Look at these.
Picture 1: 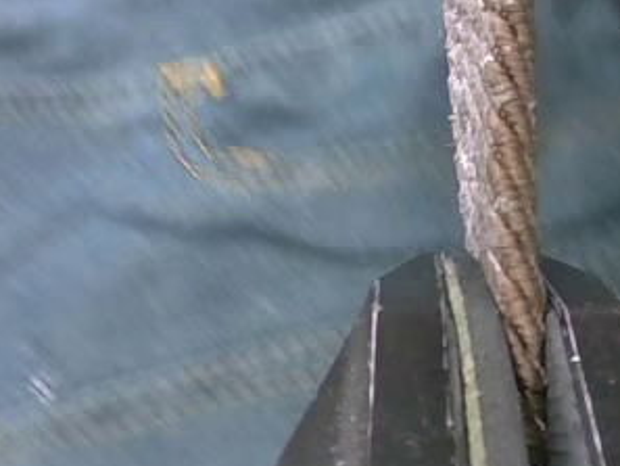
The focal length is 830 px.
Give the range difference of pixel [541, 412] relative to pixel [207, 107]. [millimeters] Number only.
-168
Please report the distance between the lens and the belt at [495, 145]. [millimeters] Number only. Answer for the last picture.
81
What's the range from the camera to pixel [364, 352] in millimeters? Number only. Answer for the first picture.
72
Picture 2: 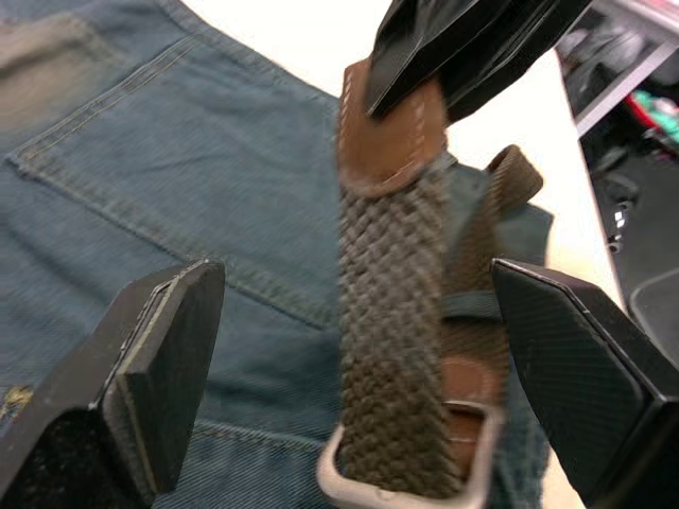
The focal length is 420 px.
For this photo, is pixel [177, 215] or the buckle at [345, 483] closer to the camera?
buckle at [345, 483]
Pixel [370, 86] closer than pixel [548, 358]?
nope
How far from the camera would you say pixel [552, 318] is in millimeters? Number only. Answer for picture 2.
78
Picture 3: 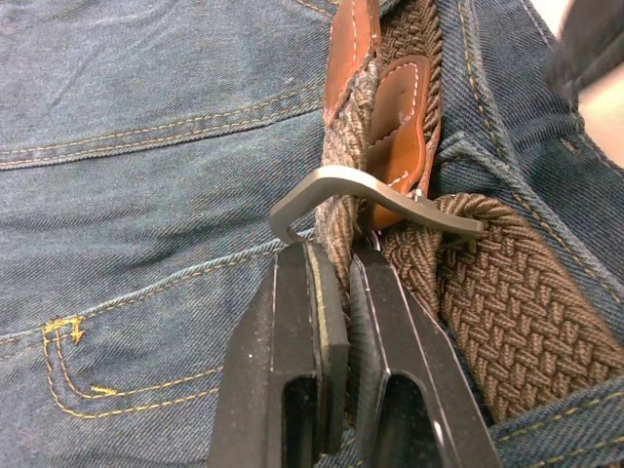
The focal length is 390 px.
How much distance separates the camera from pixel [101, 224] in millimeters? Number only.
161
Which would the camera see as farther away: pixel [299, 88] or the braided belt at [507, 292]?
pixel [299, 88]
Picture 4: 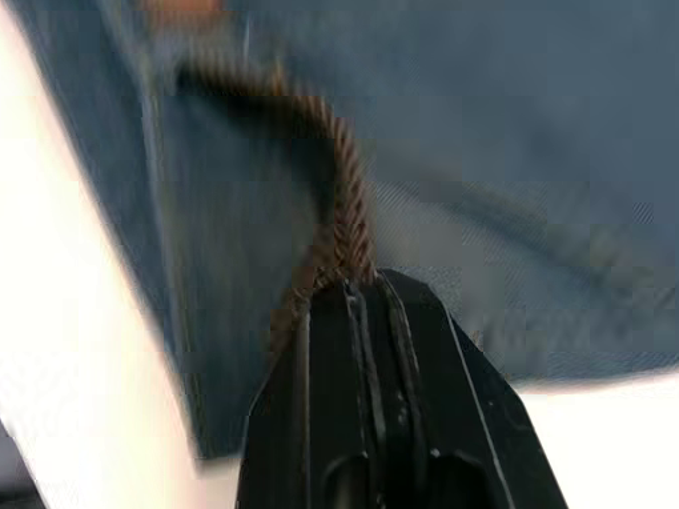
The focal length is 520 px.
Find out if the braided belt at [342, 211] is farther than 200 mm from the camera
nope
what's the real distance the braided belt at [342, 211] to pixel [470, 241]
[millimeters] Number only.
39
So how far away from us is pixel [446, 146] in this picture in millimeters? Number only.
131
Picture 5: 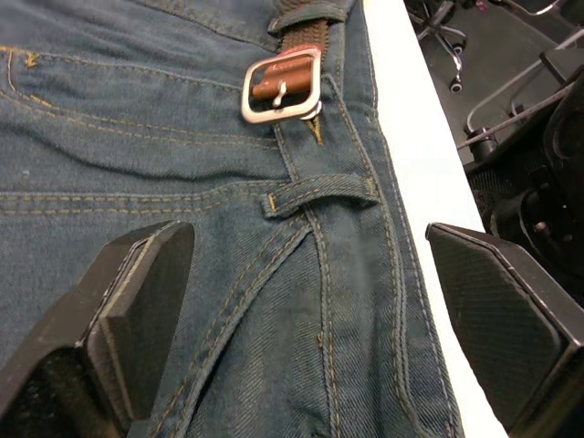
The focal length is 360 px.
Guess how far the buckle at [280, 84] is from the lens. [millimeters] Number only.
183
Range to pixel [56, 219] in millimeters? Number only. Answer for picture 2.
183
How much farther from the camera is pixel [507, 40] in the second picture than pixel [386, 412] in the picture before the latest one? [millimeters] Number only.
41
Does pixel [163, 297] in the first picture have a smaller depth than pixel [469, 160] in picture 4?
nope
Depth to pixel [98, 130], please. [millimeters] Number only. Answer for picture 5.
173
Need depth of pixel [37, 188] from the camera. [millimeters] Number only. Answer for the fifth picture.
154
